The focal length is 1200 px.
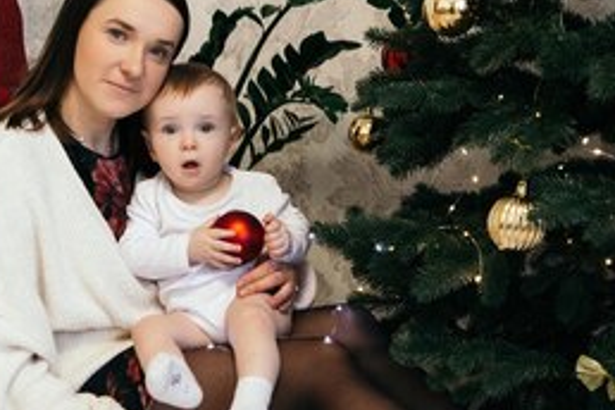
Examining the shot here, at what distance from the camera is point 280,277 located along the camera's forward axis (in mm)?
2020

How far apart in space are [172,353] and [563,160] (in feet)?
2.15

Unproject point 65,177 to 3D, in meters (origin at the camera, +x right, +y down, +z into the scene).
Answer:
(-0.38, -0.04, 1.96)

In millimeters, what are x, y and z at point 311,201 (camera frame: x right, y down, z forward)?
(11, -8, 3017)

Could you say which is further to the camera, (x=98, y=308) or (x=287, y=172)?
(x=287, y=172)

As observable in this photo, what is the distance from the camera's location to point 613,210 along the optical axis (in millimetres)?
1587

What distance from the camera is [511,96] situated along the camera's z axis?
5.63ft

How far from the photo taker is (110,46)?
1.98 metres

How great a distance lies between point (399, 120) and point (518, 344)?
38 centimetres

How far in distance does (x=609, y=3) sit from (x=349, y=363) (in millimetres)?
1129

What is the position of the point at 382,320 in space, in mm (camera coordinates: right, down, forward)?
(126, 194, 1998)

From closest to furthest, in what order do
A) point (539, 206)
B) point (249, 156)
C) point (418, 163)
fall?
1. point (539, 206)
2. point (418, 163)
3. point (249, 156)

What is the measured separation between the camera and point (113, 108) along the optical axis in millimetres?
1991

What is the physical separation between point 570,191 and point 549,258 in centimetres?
27

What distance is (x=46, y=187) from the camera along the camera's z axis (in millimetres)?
1944

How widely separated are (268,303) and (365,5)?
4.16ft

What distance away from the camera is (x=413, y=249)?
1.74 meters

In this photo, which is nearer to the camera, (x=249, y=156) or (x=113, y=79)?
(x=113, y=79)

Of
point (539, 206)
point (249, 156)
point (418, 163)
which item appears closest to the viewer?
point (539, 206)

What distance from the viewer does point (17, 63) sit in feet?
8.07

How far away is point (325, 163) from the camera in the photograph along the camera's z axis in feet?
9.91

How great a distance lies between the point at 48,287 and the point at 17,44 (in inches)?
27.7
